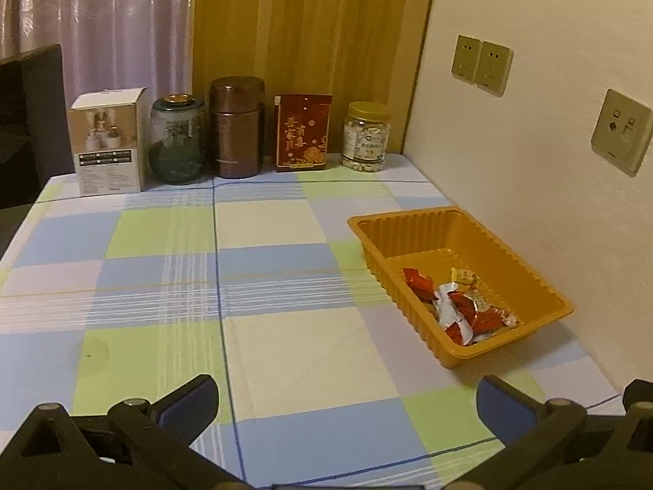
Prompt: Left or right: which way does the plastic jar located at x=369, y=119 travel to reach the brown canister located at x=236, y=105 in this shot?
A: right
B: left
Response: B

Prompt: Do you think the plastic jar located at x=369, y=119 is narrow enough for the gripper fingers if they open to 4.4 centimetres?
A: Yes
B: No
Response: B

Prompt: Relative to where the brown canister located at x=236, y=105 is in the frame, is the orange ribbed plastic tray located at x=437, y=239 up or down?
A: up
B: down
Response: B

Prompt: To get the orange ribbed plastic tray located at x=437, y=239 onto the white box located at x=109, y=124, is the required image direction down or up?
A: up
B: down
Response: A

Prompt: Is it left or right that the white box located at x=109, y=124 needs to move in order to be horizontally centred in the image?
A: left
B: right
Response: B

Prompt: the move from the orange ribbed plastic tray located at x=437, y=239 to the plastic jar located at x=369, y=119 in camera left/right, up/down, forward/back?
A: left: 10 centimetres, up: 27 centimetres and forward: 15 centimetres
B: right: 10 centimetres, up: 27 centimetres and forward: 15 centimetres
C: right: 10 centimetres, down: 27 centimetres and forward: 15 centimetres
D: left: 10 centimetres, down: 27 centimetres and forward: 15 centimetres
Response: A

